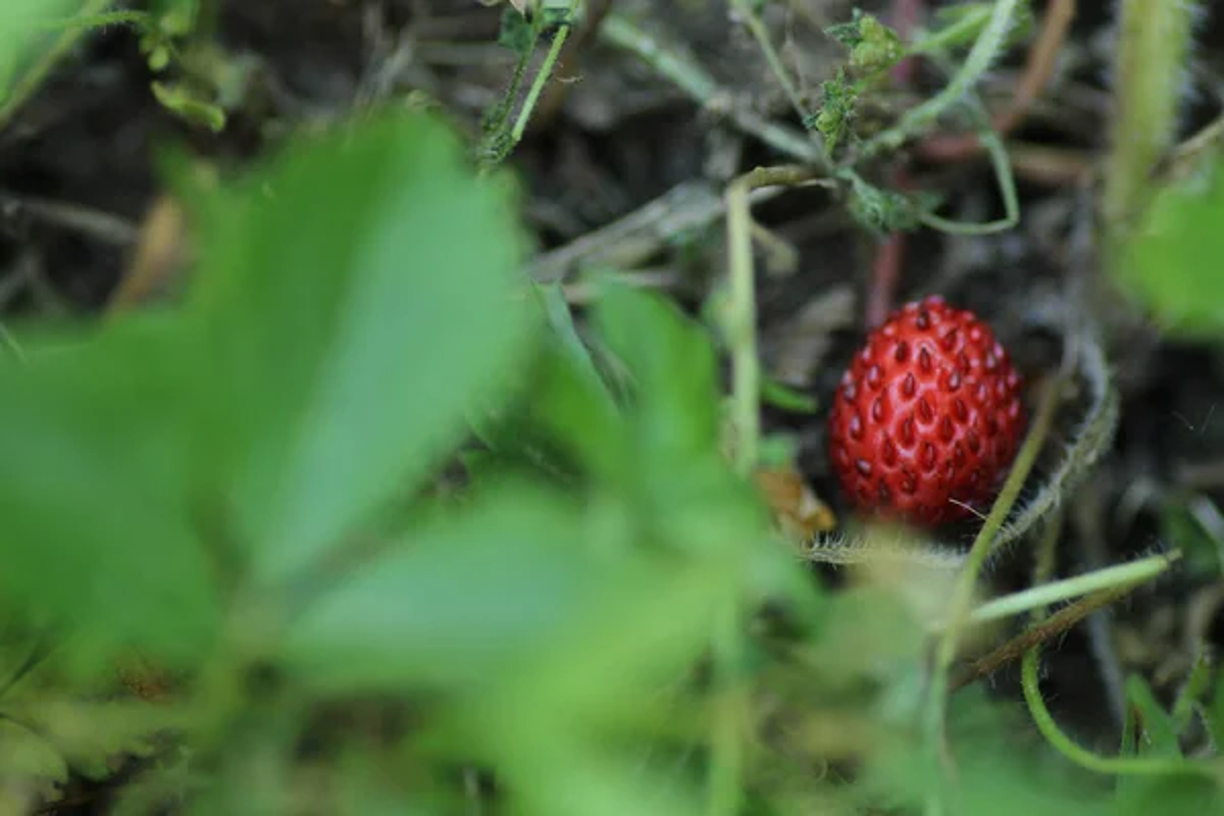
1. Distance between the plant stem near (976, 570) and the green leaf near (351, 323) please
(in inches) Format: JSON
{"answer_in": 1.7}
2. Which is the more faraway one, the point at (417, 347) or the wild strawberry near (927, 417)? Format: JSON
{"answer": "wild strawberry near (927, 417)"}
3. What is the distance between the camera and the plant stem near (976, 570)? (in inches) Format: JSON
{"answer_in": 4.2}
